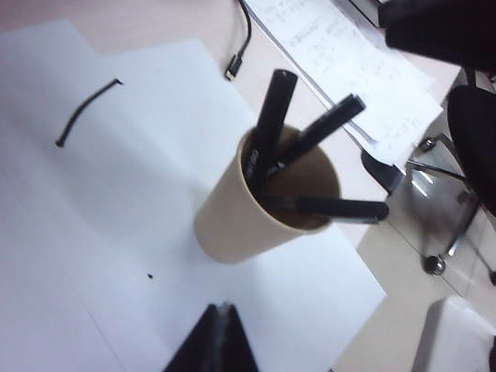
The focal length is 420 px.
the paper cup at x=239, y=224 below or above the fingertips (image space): Above.
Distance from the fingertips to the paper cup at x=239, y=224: 16.1cm.
